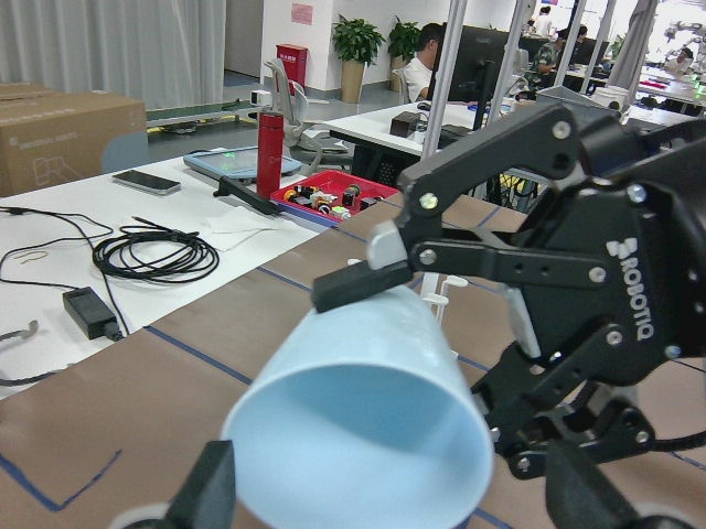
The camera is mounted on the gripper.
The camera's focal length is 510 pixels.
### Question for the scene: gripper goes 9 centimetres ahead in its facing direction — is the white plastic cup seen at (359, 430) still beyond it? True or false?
False

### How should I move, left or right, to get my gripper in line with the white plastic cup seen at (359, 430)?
Left

